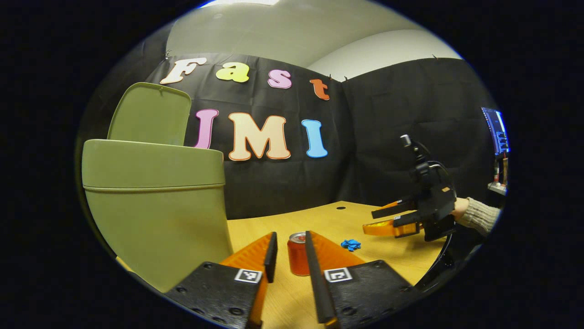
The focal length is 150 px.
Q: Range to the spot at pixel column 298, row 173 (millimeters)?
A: 828mm
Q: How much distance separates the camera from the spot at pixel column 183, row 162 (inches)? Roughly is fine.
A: 4in
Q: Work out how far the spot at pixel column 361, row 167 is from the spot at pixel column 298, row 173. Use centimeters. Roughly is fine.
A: 45cm
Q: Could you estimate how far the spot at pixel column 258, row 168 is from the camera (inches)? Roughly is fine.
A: 28in
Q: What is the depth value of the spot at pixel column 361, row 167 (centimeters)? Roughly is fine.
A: 91cm
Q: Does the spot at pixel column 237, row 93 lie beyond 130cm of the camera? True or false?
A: False
